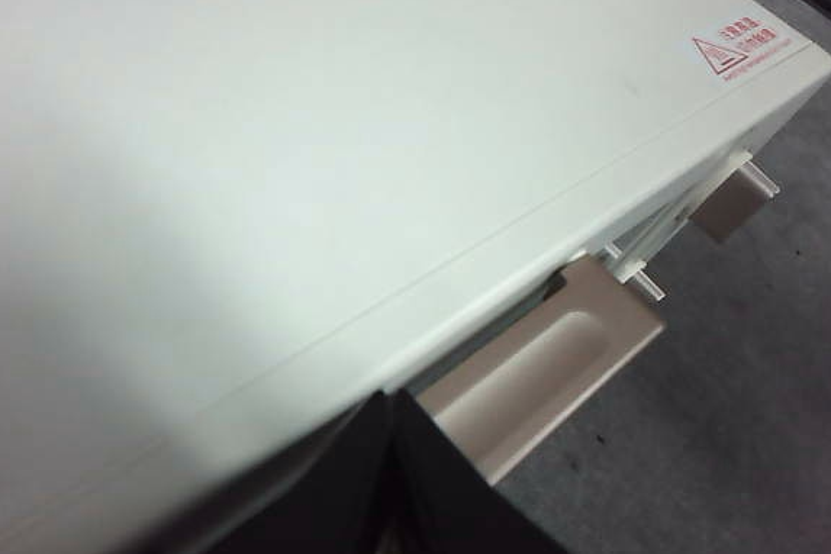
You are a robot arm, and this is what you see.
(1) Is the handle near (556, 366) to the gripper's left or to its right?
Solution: right
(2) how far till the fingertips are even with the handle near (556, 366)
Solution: 0.021 m
